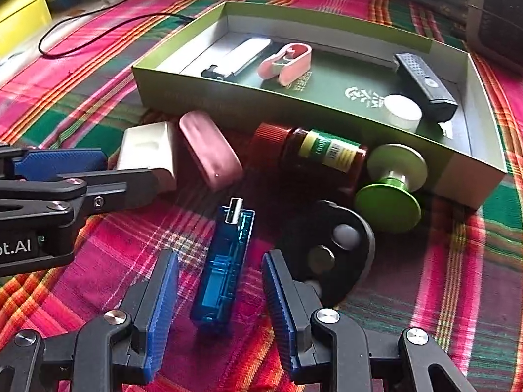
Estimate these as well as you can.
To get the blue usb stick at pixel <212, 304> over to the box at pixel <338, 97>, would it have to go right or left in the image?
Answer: right
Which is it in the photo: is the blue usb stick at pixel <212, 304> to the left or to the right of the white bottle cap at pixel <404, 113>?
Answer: left
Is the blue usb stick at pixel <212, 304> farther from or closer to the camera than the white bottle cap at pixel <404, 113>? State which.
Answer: closer
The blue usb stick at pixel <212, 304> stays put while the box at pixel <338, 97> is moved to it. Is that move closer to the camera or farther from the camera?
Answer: closer
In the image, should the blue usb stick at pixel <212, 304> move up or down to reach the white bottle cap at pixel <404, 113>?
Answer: up
